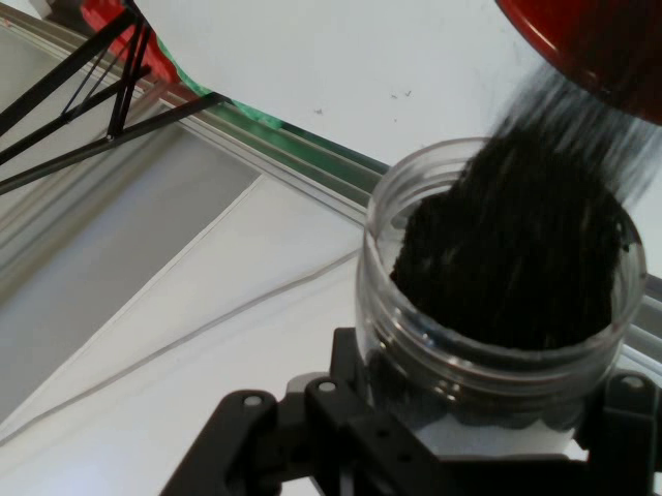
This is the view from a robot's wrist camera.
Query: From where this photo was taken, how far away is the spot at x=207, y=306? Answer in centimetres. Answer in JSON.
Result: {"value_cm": 81.8}
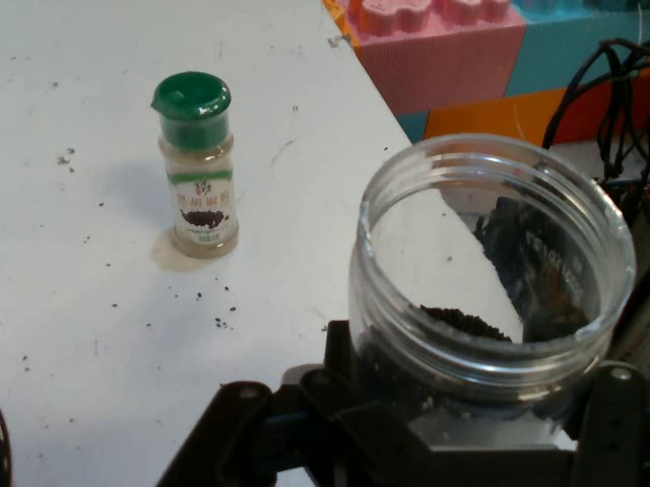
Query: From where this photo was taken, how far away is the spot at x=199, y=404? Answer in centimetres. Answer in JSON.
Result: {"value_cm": 29.8}
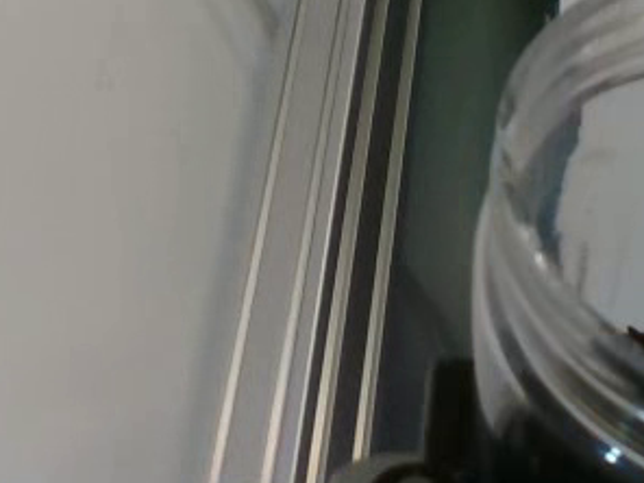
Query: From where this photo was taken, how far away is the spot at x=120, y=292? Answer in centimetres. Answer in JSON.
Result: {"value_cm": 60.7}
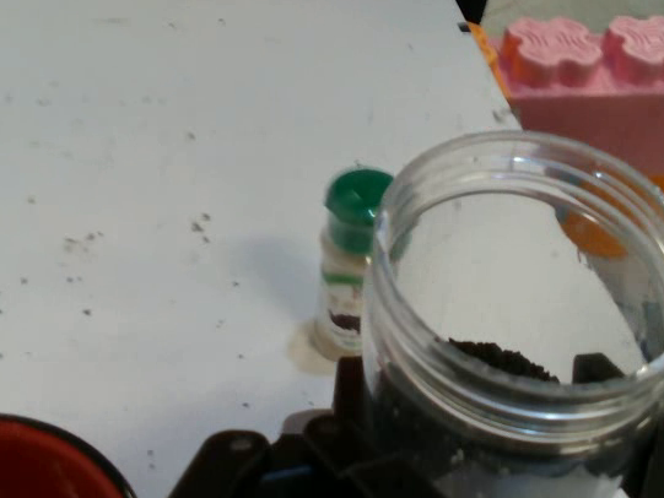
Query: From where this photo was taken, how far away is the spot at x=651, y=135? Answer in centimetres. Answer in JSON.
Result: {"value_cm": 106.3}
